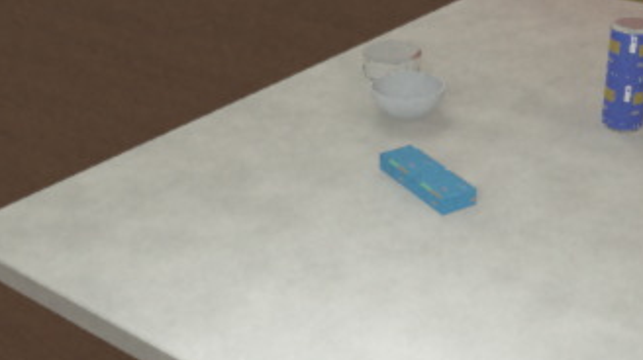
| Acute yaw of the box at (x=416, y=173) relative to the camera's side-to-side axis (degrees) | 62 |
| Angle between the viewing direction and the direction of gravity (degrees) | 62 |
